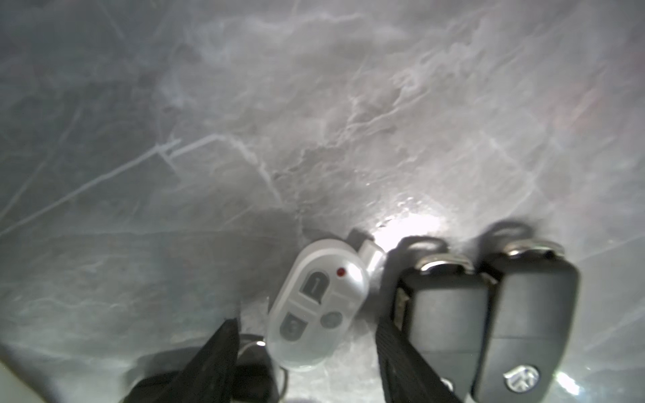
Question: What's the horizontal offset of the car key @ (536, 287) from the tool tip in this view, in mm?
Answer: 80 millimeters right, roughly.

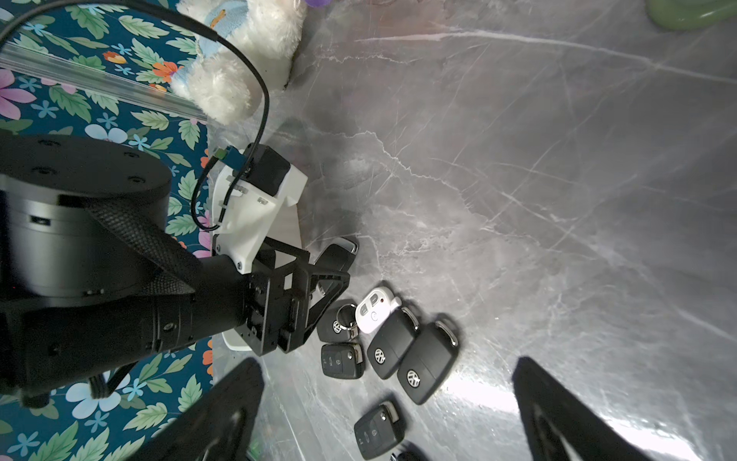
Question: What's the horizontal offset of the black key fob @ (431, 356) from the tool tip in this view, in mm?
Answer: 43 millimeters right, roughly.

